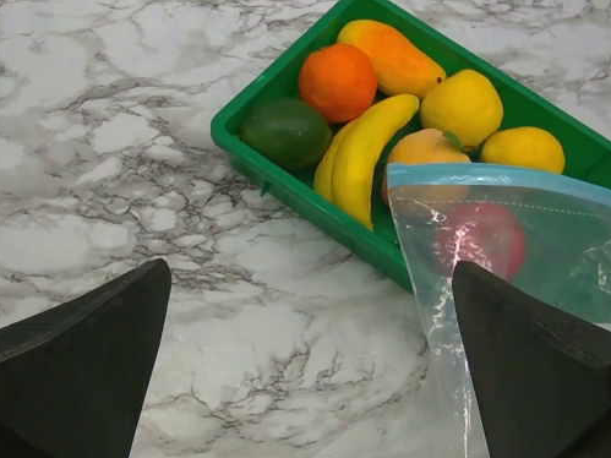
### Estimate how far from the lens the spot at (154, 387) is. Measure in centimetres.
37 centimetres

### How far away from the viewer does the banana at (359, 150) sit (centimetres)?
39 centimetres

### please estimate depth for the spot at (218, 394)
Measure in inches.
15 inches

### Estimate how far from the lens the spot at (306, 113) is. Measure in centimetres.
42 centimetres

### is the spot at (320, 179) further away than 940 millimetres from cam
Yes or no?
No

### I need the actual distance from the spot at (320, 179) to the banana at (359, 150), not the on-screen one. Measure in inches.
2 inches

